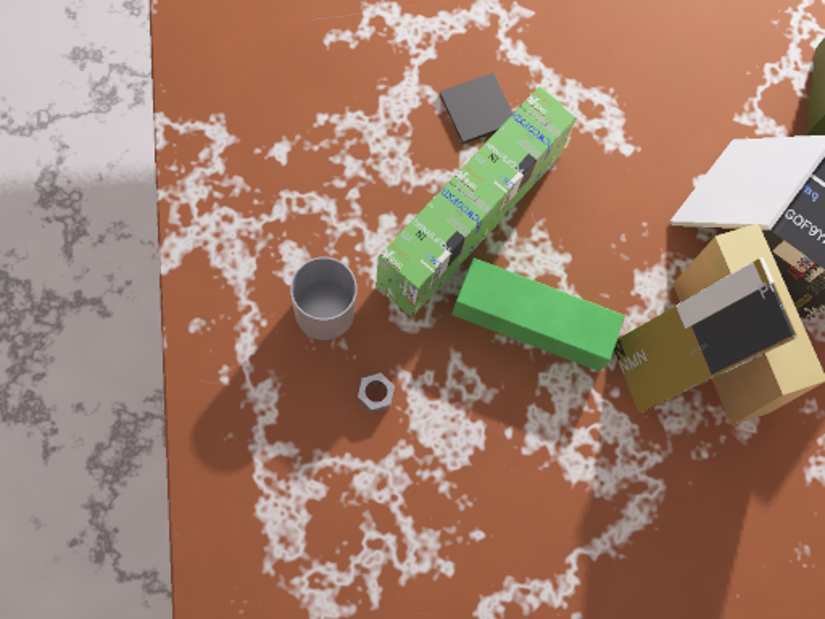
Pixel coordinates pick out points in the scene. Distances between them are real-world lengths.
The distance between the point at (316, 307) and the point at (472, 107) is 9 inches.
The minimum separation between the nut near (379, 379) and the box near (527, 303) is 3 inches.
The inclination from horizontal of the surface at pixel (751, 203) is 56°.
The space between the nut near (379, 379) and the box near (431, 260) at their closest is 2 inches.
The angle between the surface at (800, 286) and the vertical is 0°.
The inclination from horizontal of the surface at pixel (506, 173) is 0°.
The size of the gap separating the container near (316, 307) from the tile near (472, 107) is 6 inches.
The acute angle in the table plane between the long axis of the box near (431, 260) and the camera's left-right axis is 49°.
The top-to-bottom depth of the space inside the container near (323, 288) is 2 inches.
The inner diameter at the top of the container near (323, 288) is 2 inches.
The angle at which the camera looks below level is 73°.
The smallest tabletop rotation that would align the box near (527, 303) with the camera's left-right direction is 21°.
